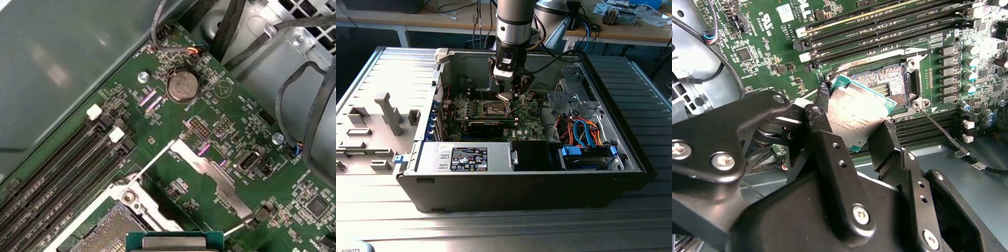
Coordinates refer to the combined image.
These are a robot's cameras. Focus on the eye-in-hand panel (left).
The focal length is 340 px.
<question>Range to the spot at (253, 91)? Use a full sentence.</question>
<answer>Along the camera's viewing axis, the spot at (253, 91) is 0.249 metres out.</answer>
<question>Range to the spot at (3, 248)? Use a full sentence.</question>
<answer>Along the camera's viewing axis, the spot at (3, 248) is 0.221 metres out.</answer>
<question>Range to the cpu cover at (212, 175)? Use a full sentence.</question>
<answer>Along the camera's viewing axis, the cpu cover at (212, 175) is 0.228 metres out.</answer>
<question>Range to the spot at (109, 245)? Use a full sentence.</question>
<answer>Along the camera's viewing axis, the spot at (109, 245) is 0.220 metres out.</answer>
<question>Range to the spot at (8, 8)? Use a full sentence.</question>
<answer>Along the camera's viewing axis, the spot at (8, 8) is 0.086 metres out.</answer>
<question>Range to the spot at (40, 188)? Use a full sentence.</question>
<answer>Along the camera's viewing axis, the spot at (40, 188) is 0.224 metres out.</answer>
